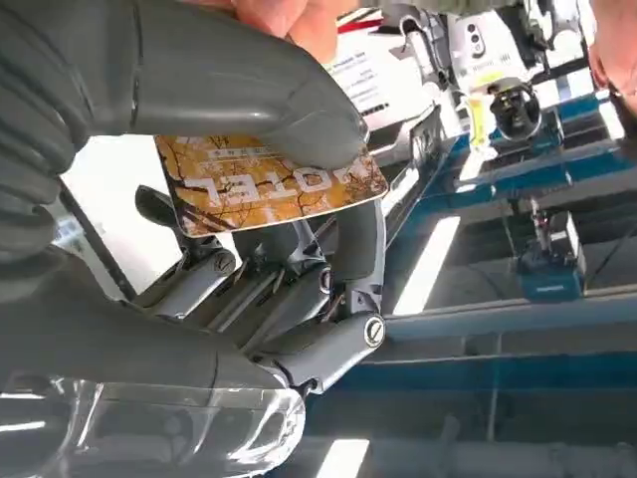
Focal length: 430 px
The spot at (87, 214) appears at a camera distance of 3.31m.
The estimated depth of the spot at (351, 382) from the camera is 2.41m.
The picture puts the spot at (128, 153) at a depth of 3.05m.
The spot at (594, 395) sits 1.81m from the camera.
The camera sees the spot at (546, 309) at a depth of 2.05m.
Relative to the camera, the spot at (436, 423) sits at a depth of 2.04m.
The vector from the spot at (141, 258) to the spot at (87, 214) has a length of 0.50m.
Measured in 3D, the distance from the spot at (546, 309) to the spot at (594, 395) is 0.44m.
